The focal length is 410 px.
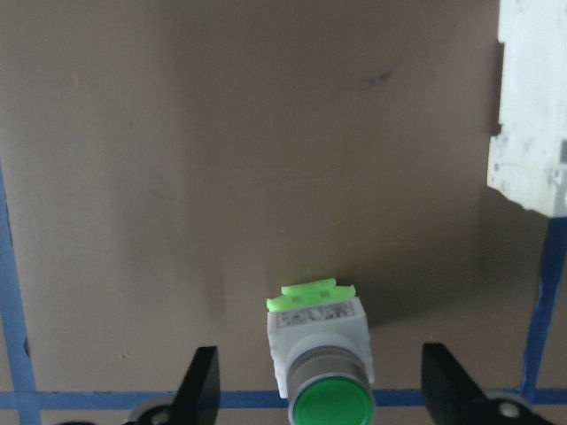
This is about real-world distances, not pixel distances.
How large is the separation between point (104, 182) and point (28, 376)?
0.103 m

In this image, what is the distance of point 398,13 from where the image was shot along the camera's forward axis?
0.508ft

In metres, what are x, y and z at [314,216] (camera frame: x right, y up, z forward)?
(0.011, -0.003, 0.175)

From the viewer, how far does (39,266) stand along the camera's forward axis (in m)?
0.176

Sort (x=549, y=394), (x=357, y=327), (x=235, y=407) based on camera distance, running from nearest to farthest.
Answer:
(x=235, y=407) → (x=357, y=327) → (x=549, y=394)

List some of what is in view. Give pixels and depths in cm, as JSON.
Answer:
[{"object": "little push-button switch", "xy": [319, 346], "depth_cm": 13.9}, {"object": "brown paper-covered table", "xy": [222, 159], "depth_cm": 16.7}]

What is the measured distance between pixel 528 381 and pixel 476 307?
5.1cm

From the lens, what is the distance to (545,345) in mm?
195

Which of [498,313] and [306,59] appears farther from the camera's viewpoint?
[498,313]

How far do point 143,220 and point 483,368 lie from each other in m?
0.173

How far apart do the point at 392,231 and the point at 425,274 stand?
2.6 cm

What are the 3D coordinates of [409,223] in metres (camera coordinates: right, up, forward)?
(0.052, -0.006, 0.177)

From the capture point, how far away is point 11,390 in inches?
7.55

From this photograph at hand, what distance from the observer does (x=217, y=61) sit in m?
0.157

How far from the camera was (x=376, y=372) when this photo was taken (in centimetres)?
19.5

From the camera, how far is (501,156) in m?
0.162

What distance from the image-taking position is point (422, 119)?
0.166 m

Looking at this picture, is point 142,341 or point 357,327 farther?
point 142,341
